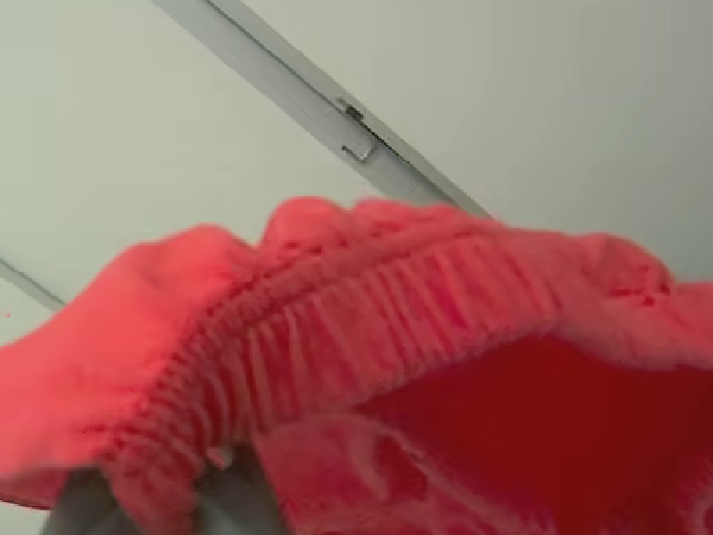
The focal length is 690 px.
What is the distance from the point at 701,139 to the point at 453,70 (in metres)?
0.185

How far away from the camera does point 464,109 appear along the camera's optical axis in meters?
0.653

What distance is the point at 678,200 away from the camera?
2.166ft

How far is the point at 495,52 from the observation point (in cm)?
59.9

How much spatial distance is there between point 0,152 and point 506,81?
0.638 m

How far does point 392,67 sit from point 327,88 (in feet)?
0.234

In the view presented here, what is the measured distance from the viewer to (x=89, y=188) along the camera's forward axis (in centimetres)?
88.4

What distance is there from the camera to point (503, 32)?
1.920 feet

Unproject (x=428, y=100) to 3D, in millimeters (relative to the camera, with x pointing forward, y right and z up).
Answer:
(660, 58, 144)

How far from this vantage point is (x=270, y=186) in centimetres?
80.1

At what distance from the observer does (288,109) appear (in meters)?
0.712

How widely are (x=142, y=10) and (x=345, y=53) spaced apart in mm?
200

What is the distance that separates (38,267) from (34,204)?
0.583 ft

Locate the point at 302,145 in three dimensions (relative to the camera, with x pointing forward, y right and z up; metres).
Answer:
(0.742, -0.056, 0.126)

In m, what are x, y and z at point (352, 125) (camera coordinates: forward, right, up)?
(0.709, -0.007, 0.137)

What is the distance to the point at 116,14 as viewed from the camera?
66.4 cm

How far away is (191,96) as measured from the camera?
2.380ft
